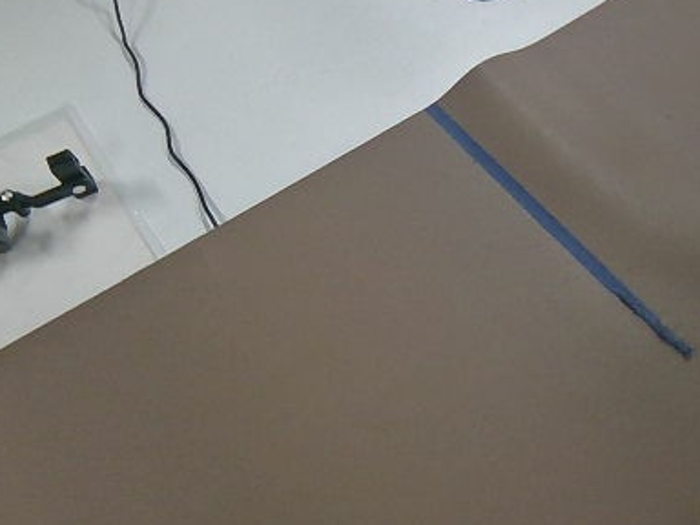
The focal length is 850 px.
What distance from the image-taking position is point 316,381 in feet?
1.650

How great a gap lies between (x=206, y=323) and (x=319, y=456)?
0.118 m

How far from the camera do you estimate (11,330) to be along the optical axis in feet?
2.255

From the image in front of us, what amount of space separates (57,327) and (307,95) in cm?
34.0

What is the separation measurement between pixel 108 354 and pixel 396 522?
0.211 m

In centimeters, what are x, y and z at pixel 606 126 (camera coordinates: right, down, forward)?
(17.7, -9.4, 57.8)

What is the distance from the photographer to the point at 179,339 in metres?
0.534

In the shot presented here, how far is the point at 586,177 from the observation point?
0.556 meters

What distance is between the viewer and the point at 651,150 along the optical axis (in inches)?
22.08

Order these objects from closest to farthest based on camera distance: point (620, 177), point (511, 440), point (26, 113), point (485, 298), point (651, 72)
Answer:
point (511, 440), point (485, 298), point (620, 177), point (651, 72), point (26, 113)

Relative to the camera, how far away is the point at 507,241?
21.14 inches

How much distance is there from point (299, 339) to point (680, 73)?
332 mm

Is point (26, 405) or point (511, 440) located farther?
point (26, 405)

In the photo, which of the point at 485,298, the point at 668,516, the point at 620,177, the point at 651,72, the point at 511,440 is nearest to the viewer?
the point at 668,516

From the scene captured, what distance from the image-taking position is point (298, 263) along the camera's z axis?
1.814ft

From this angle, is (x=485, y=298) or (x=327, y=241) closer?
(x=485, y=298)

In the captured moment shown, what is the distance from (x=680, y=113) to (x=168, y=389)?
38.6 cm

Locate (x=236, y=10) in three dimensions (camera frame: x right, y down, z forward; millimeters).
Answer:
(-114, -254, 873)

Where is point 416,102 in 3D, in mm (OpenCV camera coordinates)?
(60, -144, 767)

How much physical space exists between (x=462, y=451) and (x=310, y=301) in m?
0.138

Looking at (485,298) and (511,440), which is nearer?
(511,440)

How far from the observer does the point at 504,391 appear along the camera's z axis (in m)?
0.481

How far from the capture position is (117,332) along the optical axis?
1.787ft
